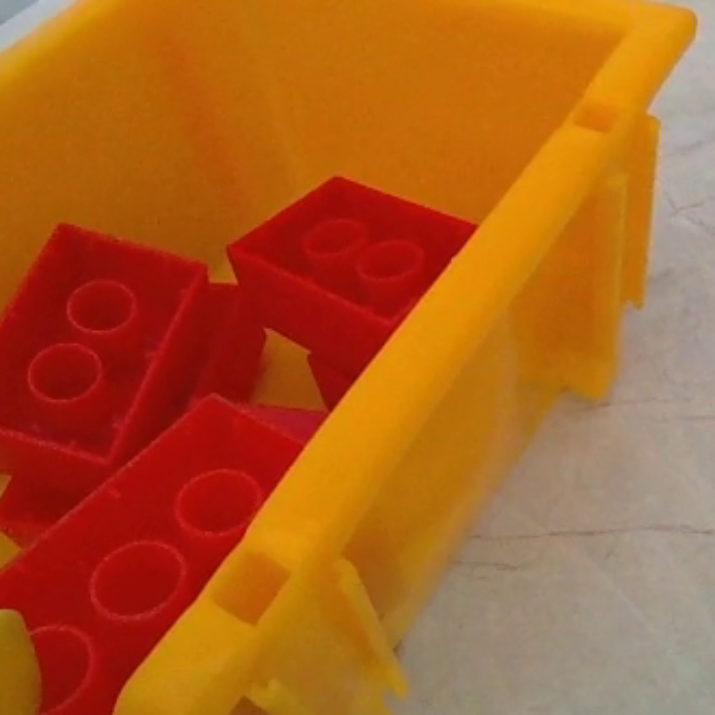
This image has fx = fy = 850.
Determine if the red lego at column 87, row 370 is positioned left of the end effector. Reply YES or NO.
YES
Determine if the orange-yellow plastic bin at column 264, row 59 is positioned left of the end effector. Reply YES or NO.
YES
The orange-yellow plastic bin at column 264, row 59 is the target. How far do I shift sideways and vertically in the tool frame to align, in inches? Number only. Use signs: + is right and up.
-1.8, 1.6
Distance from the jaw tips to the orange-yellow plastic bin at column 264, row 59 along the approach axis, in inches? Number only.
5.7
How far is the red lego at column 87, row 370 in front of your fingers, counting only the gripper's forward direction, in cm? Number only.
7.2
